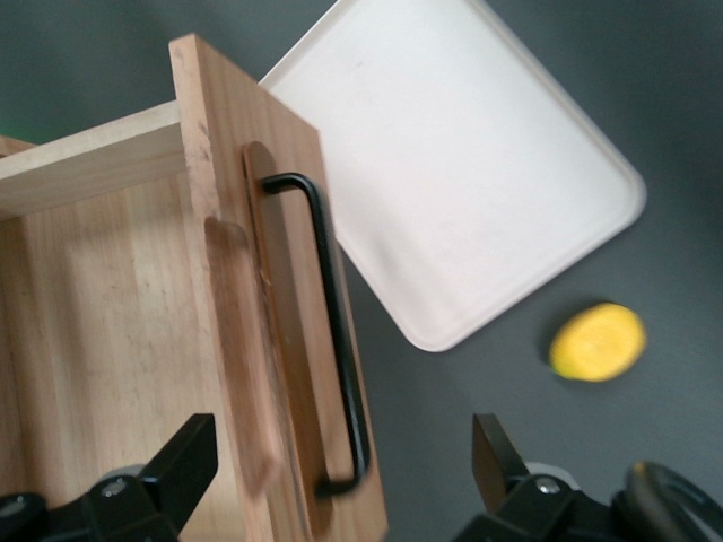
Q1. please estimate depth for the black handle near (287,181)
A1. 0.214 m

Q2. Should the hand be moved left or right to match up with the black handle near (287,181)?
A2. left

Q3. tell me up or down in the wrist image to point at the black handle near (287,181)
A3. up

